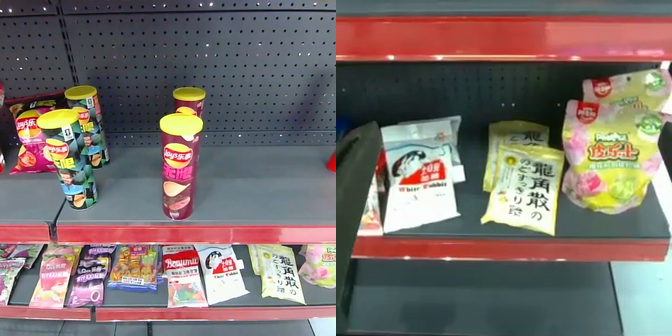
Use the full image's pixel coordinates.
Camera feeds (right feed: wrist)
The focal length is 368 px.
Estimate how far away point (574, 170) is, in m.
0.652
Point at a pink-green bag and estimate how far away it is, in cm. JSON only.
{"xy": [616, 147], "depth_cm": 60.6}
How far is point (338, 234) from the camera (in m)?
0.092
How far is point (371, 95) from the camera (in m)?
0.802
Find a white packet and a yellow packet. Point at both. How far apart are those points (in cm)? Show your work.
White packet: pixel (419, 175), depth ≈ 69.8 cm
Yellow packet: pixel (522, 185), depth ≈ 69.3 cm
Offset in the image plane ≈ 19.6 cm
Depth offset = 69.8 - 69.3 = 0.5 cm
Distance = sqrt(offset in the image plane^2 + depth offset^2) = sqrt(19.6^2 + 0.5^2) = 19.6 cm
